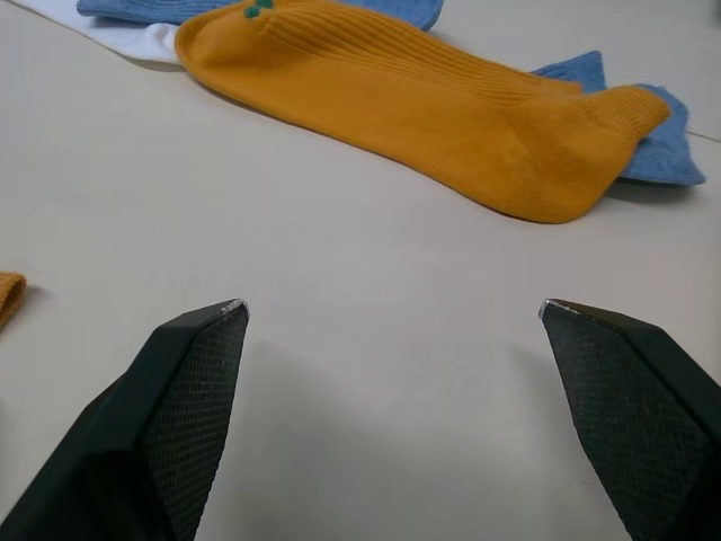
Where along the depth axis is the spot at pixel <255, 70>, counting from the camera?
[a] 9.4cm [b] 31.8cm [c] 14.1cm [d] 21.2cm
d
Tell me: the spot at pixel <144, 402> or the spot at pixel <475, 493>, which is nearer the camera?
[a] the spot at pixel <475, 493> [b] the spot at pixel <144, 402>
b
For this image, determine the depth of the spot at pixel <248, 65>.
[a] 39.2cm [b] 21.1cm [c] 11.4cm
b
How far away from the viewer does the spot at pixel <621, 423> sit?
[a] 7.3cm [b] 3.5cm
a
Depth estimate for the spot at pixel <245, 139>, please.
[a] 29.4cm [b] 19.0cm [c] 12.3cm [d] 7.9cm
b
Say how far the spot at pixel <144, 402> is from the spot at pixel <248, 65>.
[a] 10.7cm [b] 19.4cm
b
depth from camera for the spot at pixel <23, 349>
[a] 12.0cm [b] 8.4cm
a
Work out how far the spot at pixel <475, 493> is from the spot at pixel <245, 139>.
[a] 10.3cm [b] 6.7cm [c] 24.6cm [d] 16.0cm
d
